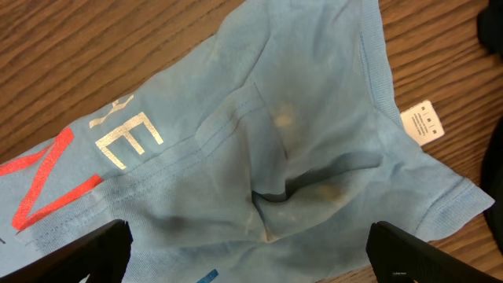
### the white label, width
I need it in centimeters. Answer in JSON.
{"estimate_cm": 2}

